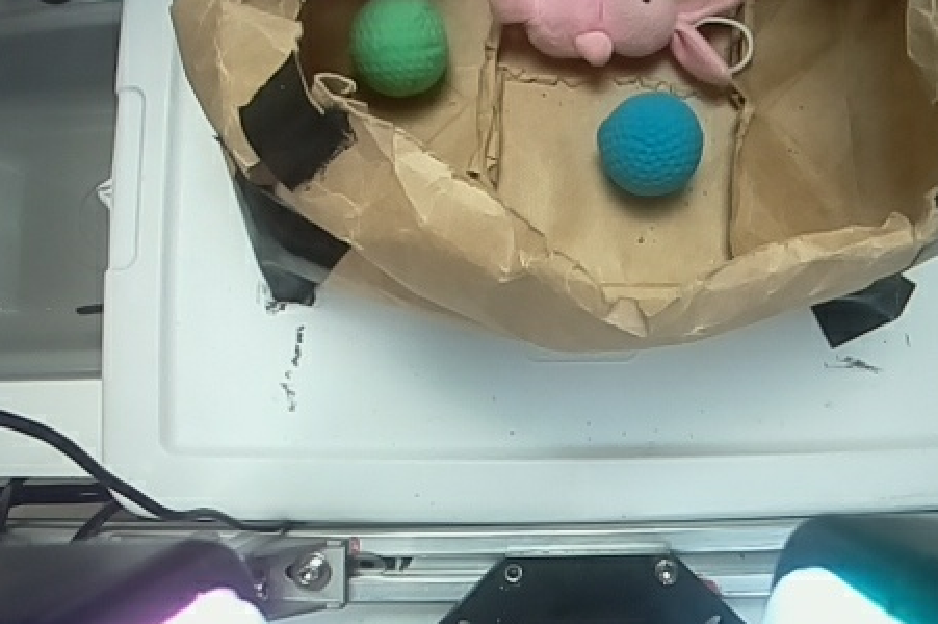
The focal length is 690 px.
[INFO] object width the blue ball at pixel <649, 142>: 4.1 centimeters.
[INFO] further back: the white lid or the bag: The white lid.
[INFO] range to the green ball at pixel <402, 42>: 28.1 centimeters.
